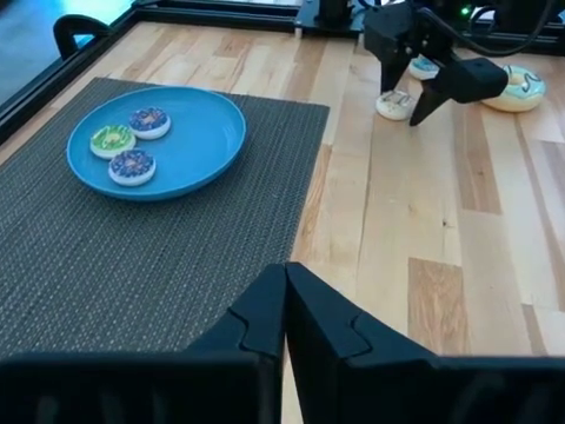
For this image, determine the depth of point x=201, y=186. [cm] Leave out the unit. 37.3
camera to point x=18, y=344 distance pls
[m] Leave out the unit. 0.280
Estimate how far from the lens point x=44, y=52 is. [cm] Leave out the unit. 232.5
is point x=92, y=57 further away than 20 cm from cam Yes.
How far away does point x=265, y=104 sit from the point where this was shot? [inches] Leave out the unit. 20.4
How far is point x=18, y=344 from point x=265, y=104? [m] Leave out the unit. 0.391
